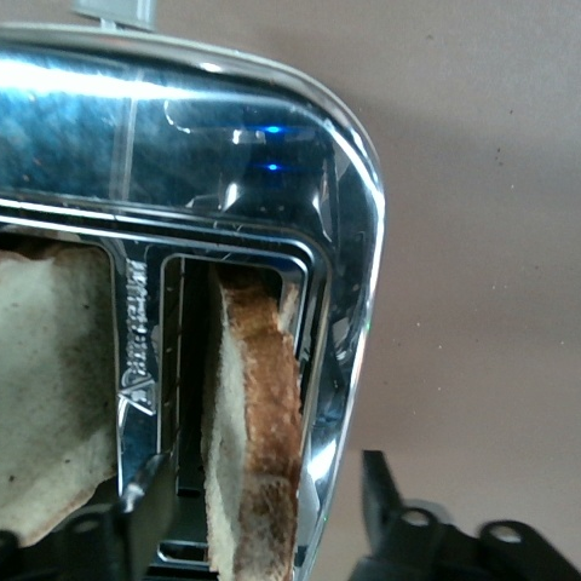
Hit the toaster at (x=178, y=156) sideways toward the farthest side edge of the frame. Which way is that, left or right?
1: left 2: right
2
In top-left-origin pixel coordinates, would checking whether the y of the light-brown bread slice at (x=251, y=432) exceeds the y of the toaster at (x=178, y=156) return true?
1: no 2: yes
2
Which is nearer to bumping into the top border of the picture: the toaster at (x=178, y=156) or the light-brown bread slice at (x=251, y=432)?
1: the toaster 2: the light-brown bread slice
1
